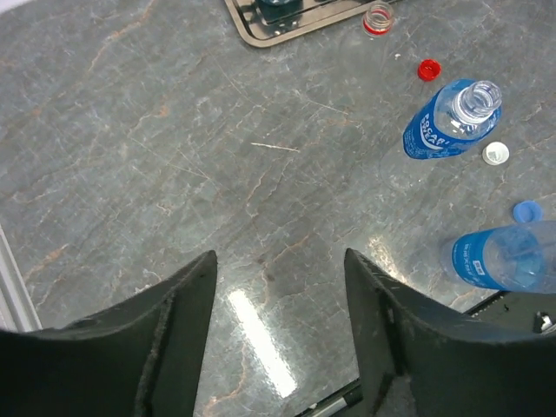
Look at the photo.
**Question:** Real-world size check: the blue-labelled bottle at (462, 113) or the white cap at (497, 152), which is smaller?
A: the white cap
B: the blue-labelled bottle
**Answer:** A

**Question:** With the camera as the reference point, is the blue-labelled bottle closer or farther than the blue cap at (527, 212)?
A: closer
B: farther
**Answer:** A

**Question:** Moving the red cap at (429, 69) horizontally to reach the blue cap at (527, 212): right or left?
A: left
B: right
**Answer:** B

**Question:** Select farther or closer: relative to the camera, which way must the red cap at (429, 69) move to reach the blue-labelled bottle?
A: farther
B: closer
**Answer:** B

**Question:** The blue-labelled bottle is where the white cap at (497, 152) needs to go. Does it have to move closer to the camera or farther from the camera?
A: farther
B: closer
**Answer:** B

